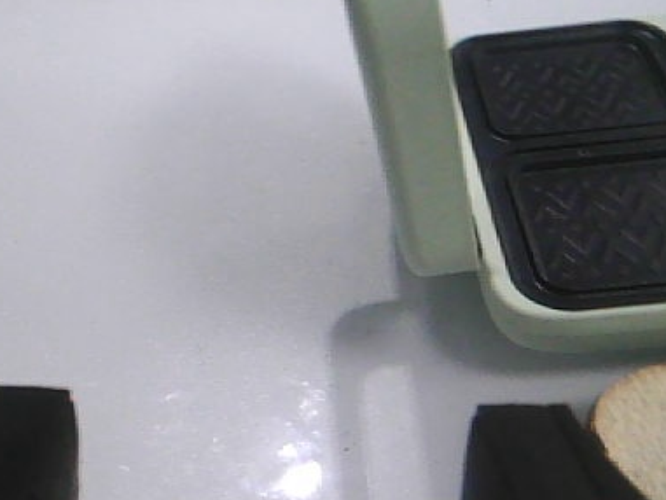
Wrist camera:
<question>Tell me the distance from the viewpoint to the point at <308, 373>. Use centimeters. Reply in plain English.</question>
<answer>As far as I can tell, the point at <308, 373> is 46.4 centimeters from the camera.</answer>
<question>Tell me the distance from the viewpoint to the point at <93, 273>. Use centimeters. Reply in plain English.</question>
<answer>As far as I can tell, the point at <93, 273> is 53.4 centimeters from the camera.</answer>
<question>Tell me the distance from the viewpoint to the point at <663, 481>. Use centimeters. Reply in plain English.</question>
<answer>As far as I can tell, the point at <663, 481> is 36.0 centimeters from the camera.</answer>
